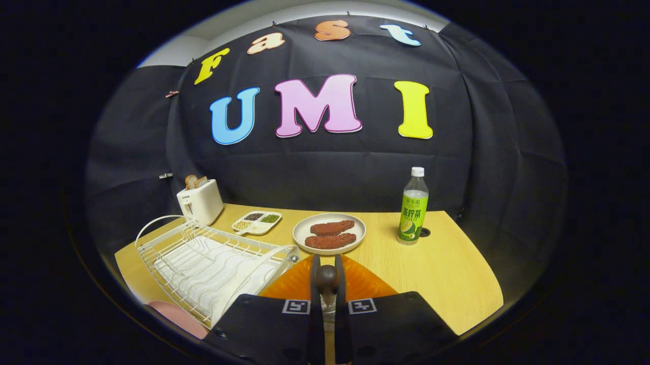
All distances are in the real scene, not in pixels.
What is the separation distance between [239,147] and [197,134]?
0.359m

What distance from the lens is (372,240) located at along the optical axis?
406 millimetres

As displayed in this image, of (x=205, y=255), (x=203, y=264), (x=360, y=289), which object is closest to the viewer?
(x=360, y=289)

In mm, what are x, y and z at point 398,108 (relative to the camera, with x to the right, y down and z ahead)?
(271, -367, 542)

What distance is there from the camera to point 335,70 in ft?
1.705

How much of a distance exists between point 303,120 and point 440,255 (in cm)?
67.6

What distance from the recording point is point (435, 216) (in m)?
0.476

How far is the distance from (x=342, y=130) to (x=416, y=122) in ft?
0.998

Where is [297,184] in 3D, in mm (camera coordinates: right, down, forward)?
(-131, -23, 675)

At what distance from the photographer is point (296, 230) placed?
446 millimetres

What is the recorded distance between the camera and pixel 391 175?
0.621 m

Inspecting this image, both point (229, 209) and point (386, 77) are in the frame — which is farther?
point (229, 209)

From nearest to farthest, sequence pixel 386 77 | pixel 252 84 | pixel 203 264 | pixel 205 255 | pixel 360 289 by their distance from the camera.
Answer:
pixel 360 289, pixel 203 264, pixel 205 255, pixel 386 77, pixel 252 84

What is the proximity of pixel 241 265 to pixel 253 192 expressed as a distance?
0.471 m

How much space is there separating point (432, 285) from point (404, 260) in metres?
0.102

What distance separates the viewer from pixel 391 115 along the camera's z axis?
1.819 ft

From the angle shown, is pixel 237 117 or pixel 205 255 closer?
pixel 205 255

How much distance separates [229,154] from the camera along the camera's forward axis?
0.675 meters

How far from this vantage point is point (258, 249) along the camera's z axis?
370 mm

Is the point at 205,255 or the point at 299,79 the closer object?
the point at 205,255

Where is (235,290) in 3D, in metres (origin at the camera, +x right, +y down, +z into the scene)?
(-0.187, 0.231, 0.230)

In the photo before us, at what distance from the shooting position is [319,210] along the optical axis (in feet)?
2.280

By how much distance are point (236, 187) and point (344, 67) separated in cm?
79.7
